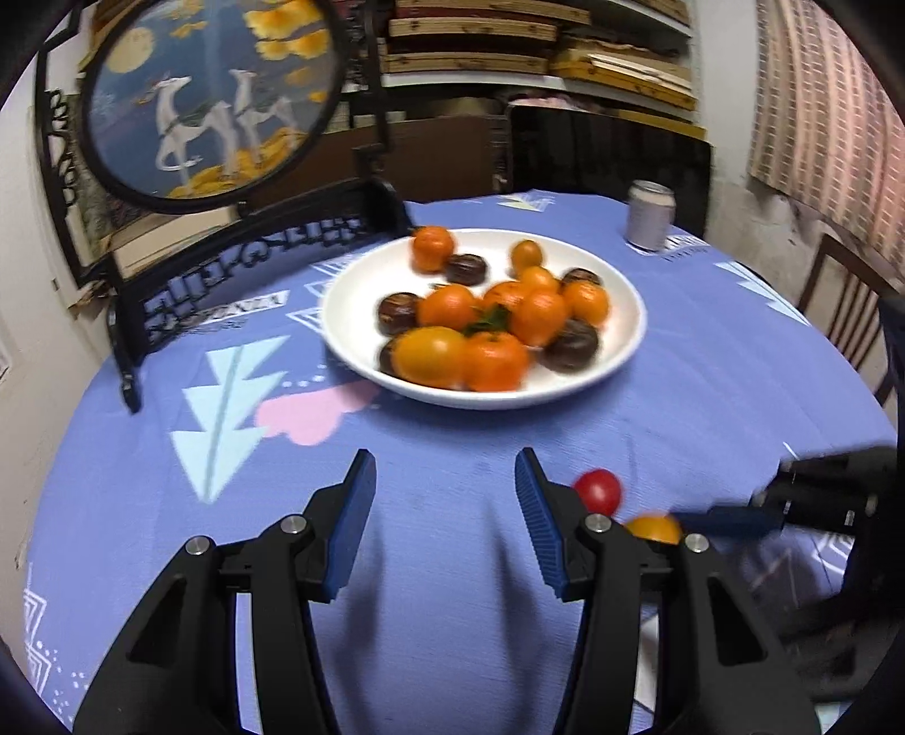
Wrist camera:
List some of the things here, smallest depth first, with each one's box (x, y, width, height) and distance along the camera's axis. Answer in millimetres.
- small orange fruit: [625, 514, 58, 30], 112 mm
- red cherry tomato: [572, 469, 50, 47], 144 mm
- small orange fruit: [391, 327, 75, 62], 178 mm
- small orange fruit: [464, 332, 67, 60], 194 mm
- small orange fruit: [510, 289, 59, 58], 201 mm
- dark brown fruit: [544, 319, 56, 53], 214 mm
- small orange fruit: [416, 284, 65, 47], 225 mm
- small orange fruit: [562, 281, 48, 47], 239 mm
- small orange fruit: [481, 281, 46, 31], 241 mm
- dark brown fruit: [377, 292, 43, 44], 251 mm
- white plate: [321, 229, 326, 181], 259 mm
- small orange fruit: [519, 266, 40, 26], 263 mm
- dark brown fruit: [561, 268, 41, 22], 282 mm
- small orange fruit: [510, 239, 34, 37], 308 mm
- dark brown fruit: [445, 254, 42, 32], 311 mm
- small orange fruit: [411, 226, 44, 48], 316 mm
- silver can: [626, 180, 49, 72], 360 mm

